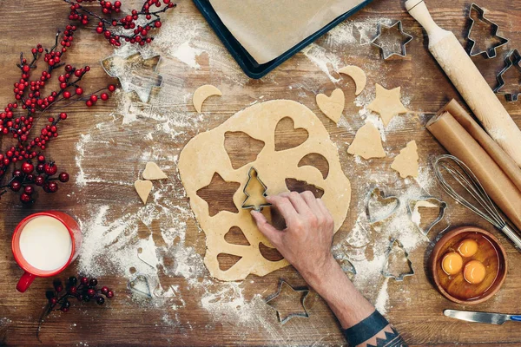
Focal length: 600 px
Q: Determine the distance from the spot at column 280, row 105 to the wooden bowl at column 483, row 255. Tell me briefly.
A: About 38.5 centimetres.
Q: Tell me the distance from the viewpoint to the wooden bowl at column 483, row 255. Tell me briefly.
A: 91.4 centimetres from the camera.
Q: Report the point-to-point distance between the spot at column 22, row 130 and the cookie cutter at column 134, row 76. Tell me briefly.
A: roughly 18.4 centimetres
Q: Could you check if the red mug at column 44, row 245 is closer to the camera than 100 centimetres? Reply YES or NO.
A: YES.
